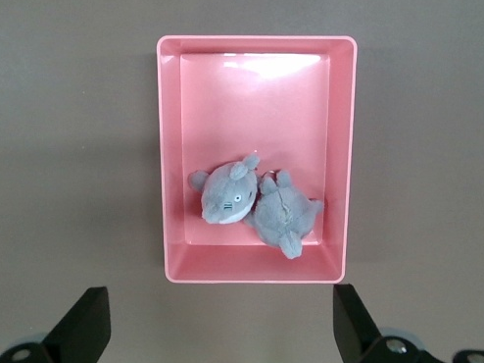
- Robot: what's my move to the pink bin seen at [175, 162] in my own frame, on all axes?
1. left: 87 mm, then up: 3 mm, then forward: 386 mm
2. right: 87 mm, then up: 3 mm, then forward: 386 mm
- 1
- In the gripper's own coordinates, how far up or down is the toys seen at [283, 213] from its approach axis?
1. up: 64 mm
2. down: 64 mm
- 2
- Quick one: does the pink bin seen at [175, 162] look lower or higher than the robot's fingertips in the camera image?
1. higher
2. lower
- 1
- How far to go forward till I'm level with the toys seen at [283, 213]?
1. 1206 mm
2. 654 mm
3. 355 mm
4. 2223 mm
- 3
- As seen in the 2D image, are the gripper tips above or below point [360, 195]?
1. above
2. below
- 2
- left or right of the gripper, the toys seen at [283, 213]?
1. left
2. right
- 2
